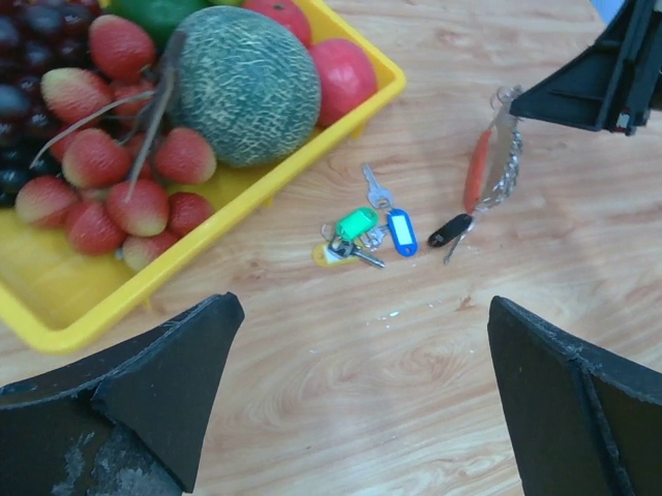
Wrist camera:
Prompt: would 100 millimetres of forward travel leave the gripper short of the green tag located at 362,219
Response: Yep

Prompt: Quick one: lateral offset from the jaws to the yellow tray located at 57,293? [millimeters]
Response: Left by 209 millimetres

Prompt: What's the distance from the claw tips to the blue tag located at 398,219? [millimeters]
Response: About 282 millimetres

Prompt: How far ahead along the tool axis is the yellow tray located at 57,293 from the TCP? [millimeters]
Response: About 88 millimetres

